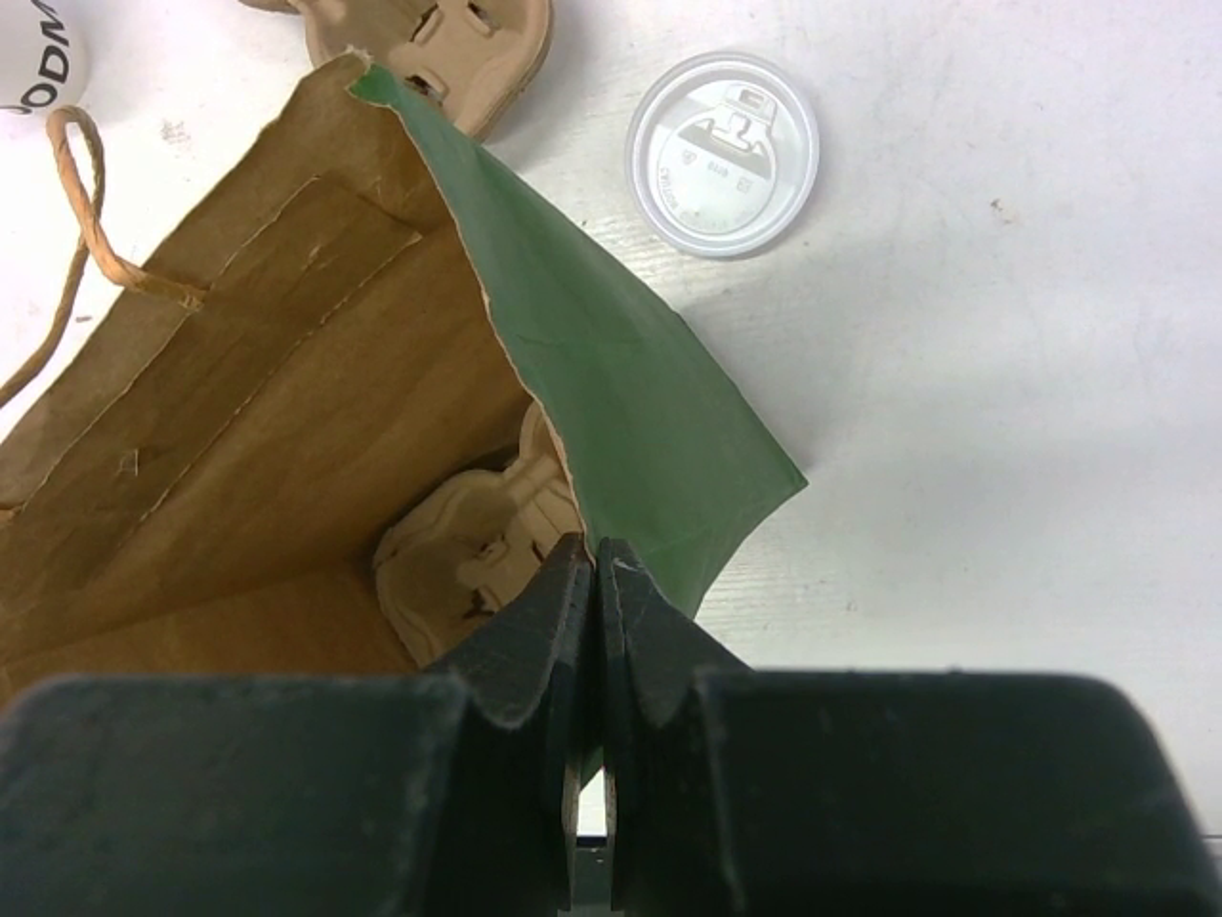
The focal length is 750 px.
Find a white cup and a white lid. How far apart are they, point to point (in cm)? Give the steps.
White cup: pixel (44, 75), depth ≈ 41.3 cm
White lid: pixel (722, 138), depth ≈ 37.1 cm
Offset in the image plane ≈ 37.3 cm
Depth offset = 41.3 - 37.1 = 4.2 cm
Distance = sqrt(offset in the image plane^2 + depth offset^2) = sqrt(37.3^2 + 4.2^2) = 37.5 cm
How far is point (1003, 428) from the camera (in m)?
0.37
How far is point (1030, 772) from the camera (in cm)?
3.1
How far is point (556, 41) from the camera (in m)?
0.38
